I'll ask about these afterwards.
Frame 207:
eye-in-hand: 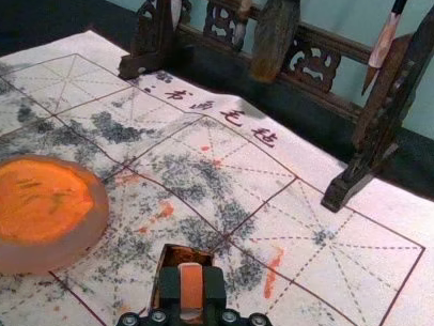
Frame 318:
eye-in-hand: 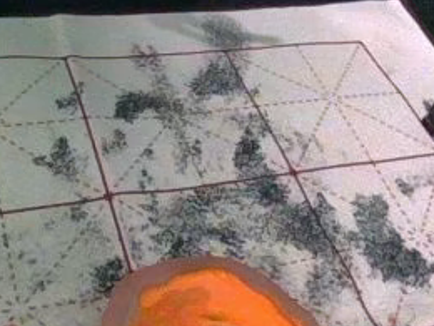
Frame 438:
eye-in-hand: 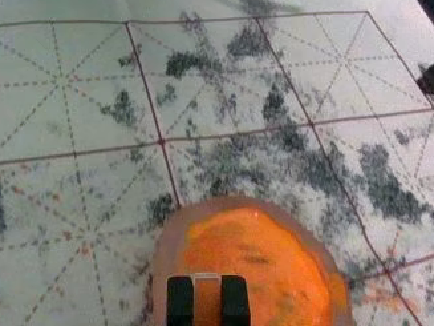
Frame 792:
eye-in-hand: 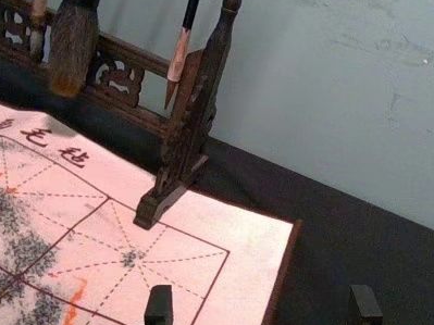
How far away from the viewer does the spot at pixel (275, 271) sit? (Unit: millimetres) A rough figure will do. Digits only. 307
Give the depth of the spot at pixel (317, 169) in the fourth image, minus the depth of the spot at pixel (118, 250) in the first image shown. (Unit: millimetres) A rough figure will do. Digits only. 182
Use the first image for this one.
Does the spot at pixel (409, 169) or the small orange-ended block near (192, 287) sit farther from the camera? spot at pixel (409, 169)
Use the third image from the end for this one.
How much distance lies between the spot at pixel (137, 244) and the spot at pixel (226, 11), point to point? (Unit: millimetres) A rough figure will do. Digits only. 196
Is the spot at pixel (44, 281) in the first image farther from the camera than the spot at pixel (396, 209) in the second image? No.
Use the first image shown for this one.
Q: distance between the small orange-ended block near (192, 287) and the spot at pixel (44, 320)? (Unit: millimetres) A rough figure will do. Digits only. 112
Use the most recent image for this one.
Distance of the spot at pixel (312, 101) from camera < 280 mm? No.
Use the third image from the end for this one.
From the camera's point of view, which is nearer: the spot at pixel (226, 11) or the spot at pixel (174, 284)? spot at pixel (174, 284)
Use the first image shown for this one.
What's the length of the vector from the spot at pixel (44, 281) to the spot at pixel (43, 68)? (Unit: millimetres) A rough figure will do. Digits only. 277
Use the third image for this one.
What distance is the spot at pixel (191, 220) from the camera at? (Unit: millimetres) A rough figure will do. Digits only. 260
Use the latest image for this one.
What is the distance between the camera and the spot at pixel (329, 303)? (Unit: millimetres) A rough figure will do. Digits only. 298
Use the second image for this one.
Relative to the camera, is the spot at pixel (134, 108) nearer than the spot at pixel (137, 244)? No.
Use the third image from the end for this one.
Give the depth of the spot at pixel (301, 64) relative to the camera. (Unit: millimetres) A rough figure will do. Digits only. 405
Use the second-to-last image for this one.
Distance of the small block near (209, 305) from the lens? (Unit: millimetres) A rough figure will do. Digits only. 155
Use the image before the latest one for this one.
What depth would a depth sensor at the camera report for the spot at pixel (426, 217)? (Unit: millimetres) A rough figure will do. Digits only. 311
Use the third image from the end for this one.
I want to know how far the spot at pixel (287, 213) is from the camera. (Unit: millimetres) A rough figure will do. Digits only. 322
